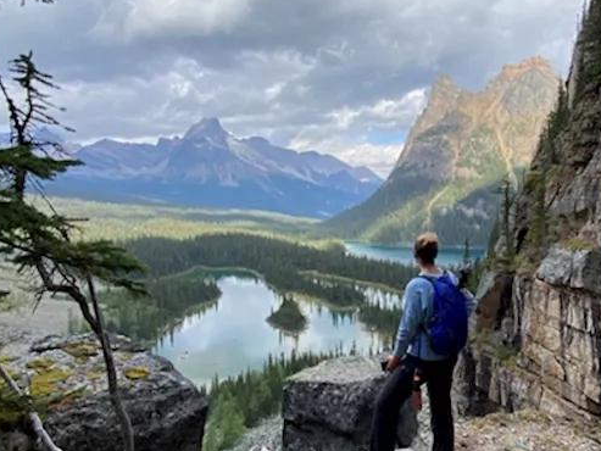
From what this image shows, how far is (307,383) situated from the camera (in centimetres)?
979

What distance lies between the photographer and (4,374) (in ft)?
18.6

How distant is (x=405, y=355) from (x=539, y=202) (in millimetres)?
28874

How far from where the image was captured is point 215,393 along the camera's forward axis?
52.1 metres

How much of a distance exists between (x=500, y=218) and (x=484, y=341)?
16.1 m

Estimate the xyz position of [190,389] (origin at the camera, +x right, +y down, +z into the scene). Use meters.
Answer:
(-1.53, 2.49, 8.67)

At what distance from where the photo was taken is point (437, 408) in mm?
4144

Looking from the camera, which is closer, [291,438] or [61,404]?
[61,404]

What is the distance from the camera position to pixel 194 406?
27.8ft

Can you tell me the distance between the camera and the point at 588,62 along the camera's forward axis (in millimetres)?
32209

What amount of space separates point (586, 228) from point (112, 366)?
21941mm

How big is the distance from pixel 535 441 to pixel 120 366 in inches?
240

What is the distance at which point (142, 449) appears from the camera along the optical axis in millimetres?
7873

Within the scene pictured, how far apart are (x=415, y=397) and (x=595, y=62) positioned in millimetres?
33141

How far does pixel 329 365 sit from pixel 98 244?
249 inches

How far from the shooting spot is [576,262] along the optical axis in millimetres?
20169

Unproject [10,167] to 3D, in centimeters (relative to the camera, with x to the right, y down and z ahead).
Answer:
(-209, -43, 451)

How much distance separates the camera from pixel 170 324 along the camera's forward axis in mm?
82202

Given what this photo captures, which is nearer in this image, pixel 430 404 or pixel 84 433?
pixel 430 404

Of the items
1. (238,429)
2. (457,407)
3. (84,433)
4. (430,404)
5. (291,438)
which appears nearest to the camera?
(430,404)

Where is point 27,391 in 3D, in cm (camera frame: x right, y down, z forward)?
(-322, 204, 732)

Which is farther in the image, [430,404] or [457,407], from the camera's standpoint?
[457,407]

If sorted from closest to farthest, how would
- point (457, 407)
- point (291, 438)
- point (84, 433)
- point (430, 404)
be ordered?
point (430, 404) → point (84, 433) → point (291, 438) → point (457, 407)
